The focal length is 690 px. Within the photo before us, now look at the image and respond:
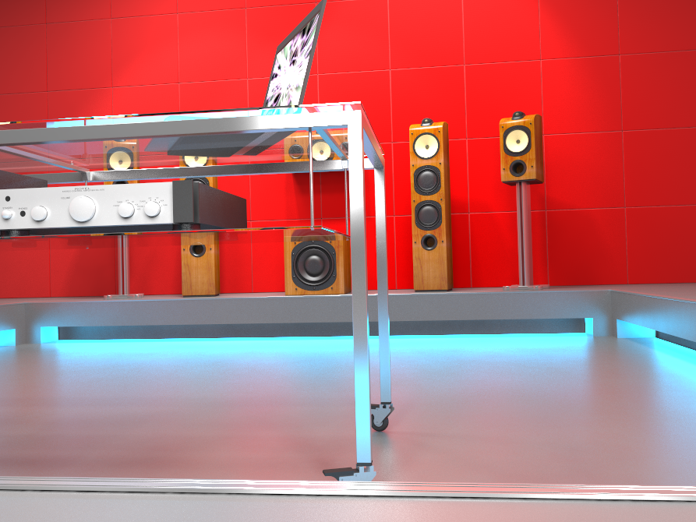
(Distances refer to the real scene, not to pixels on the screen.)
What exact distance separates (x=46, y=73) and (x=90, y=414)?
3.79 meters

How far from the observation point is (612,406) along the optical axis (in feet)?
6.36

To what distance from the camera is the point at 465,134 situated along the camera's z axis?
182 inches

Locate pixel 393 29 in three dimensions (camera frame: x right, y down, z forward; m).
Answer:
(0.31, -1.58, 4.69)

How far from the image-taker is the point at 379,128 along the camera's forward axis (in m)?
4.70

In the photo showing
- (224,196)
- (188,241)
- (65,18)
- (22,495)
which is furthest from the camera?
(65,18)

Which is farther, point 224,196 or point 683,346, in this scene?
point 683,346

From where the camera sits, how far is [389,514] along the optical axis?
436 mm

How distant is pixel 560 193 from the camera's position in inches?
179

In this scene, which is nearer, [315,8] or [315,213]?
[315,8]

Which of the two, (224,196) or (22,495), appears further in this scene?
(224,196)

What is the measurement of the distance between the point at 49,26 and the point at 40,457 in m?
4.34

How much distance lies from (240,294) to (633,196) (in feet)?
8.71

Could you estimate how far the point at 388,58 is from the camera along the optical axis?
4.69 meters

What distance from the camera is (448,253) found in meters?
4.17

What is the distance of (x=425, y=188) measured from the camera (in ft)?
13.6

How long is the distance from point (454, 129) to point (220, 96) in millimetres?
1653

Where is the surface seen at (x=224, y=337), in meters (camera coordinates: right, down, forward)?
(-0.76, 0.47, 4.22)

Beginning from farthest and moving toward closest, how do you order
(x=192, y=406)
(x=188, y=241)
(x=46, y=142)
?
(x=192, y=406) → (x=188, y=241) → (x=46, y=142)

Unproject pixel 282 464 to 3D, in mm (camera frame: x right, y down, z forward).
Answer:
(-136, 424, 1443)

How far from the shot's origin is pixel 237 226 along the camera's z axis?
5.01 feet

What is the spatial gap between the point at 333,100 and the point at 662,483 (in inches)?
152

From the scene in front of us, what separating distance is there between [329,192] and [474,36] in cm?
143
